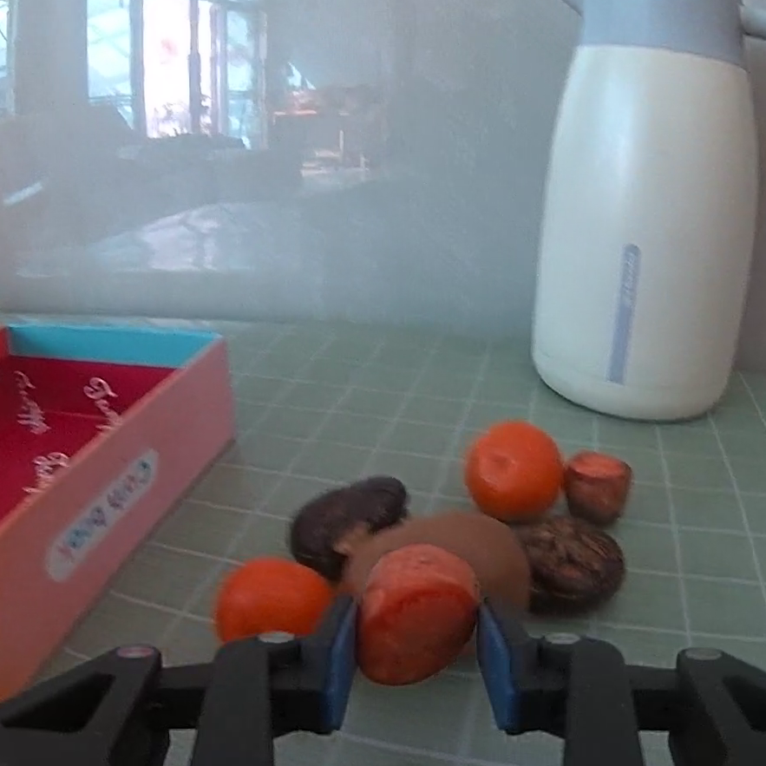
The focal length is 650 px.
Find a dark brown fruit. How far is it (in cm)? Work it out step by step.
Pixel: (575, 559)
Edge pixels: (565, 516), (582, 611)
Apparent span = √((582 − 565)² + (611 − 516)²) = 97 px
Physical span ≈ 3.4 cm
Distance from the camera = focal length × physical span / apparent span = 650 × 3.4 / 97 = 22.8 cm
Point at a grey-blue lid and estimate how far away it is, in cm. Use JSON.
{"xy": [652, 3], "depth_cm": 25.1}
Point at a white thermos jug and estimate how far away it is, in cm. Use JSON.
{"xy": [648, 231], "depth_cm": 29.8}
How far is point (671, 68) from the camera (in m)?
0.262
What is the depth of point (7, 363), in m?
0.332
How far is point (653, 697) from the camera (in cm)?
8.5
